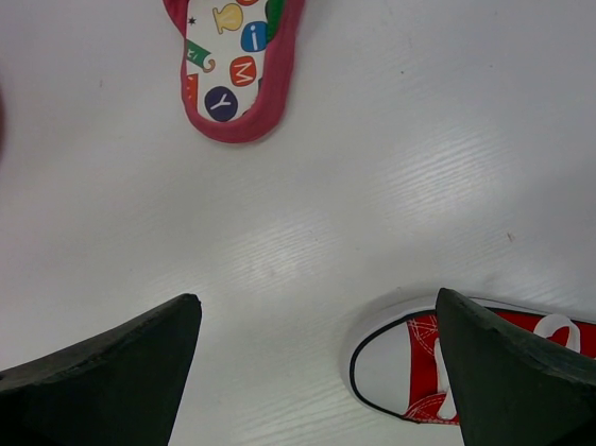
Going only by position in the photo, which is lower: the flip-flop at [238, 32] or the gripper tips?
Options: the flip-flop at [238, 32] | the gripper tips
the gripper tips
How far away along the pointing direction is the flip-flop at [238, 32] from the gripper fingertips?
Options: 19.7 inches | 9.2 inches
9.2 inches
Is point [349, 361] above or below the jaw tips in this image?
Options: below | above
below
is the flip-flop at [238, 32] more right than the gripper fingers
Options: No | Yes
No
